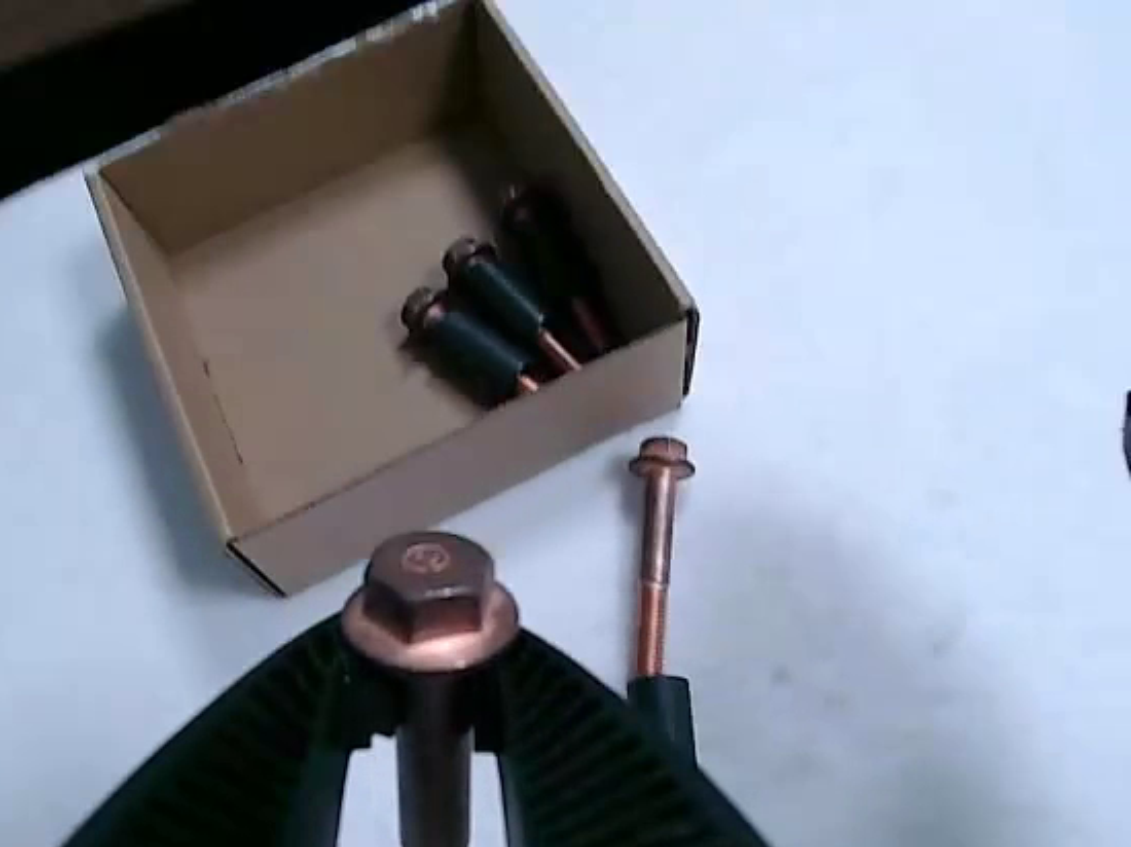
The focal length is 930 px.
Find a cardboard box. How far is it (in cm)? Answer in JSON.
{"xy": [455, 484], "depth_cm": 29.1}
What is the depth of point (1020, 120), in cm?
34.7
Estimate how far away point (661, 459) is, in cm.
28.8
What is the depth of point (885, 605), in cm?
27.9
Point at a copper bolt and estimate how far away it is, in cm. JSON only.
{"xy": [428, 825], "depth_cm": 13.9}
